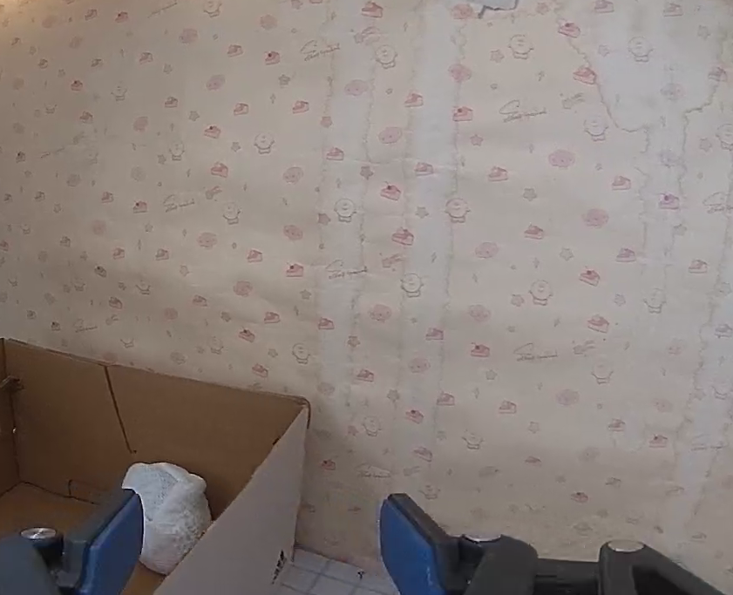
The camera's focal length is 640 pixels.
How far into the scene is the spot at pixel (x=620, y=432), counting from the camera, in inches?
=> About 12.5 in
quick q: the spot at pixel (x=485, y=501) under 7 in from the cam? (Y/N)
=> N
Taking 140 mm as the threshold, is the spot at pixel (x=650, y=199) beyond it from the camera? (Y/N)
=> Y
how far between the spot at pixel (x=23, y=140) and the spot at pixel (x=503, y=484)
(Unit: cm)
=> About 37.9 cm
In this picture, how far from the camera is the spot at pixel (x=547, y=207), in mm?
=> About 305 mm
